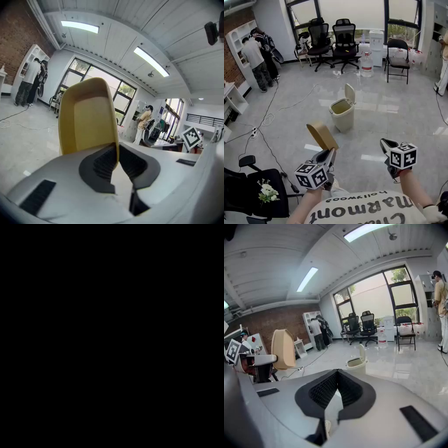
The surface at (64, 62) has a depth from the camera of 1.97 meters.
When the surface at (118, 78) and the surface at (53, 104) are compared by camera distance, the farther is the surface at (118, 78).
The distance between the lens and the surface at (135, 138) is 2.70 meters.
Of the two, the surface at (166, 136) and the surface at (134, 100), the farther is the surface at (166, 136).
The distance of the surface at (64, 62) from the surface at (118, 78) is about 2.51 meters.
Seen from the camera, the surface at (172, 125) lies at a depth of 4.34 meters.
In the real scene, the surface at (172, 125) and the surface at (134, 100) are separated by 4.59 meters, point to point.
